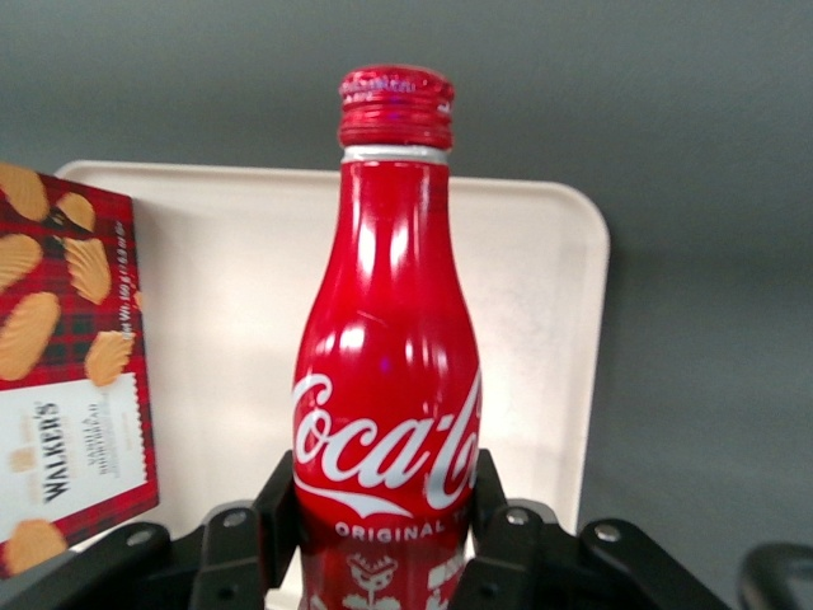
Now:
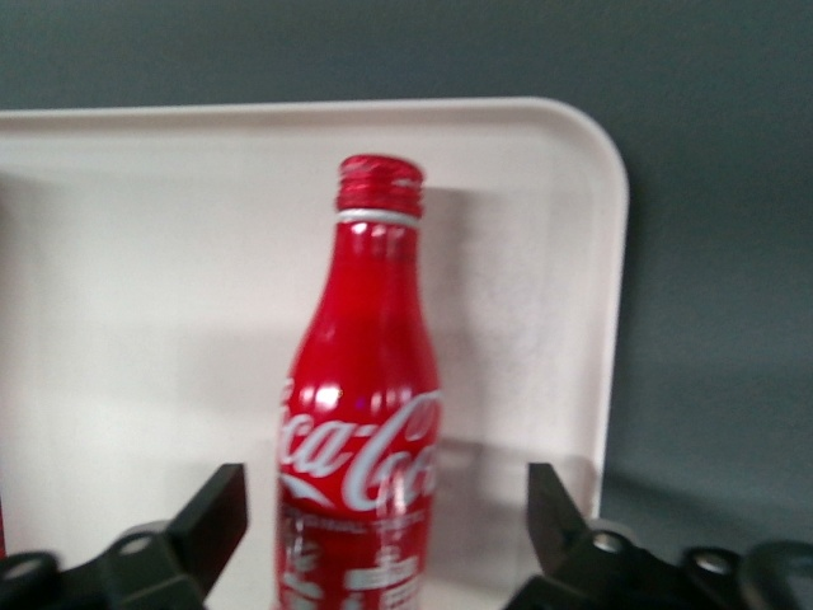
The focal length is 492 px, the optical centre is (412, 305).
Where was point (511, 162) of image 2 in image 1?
[535, 220]
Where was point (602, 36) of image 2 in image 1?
[596, 142]
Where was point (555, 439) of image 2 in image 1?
[559, 399]
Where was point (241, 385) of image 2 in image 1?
hidden
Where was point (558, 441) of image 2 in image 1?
[560, 401]
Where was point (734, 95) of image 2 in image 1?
[676, 187]
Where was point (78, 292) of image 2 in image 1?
[220, 294]
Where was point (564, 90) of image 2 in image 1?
[571, 175]
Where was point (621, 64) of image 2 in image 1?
[608, 161]
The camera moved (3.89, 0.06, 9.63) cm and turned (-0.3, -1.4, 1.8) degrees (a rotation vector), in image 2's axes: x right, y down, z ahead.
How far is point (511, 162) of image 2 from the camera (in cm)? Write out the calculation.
Match in image 1: (535, 220)
Lens distortion: small
Without the rotation = (535, 220) rotated by (0.3, 1.4, -1.8) degrees = (545, 213)
Parallax in y = 213 - 162 = 51 px
Pixels from centre = 213 - 305 = -92 px
Depth = (focal length * move down - pixels from centre * move ahead) / parallax = (492 * 0.06 - (-92) * 9.63) / 51 = (29.52 - (-885.96)) / 51 = 915.48 / 51 = 18.0 cm
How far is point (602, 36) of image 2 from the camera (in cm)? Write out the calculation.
Match in image 1: (596, 142)
Lens distortion: small
Without the rotation = (596, 142) rotated by (0.3, 1.4, -1.8) degrees = (605, 132)
Parallax in y = 132 - 36 = 96 px
Pixels from centre = 132 - 305 = -173 px
Depth = (focal length * move down - pixels from centre * move ahead) / parallax = (492 * 0.06 - (-173) * 9.63) / 96 = (29.52 - (-1665.99)) / 96 = 1695.51 / 96 = 17.7 cm
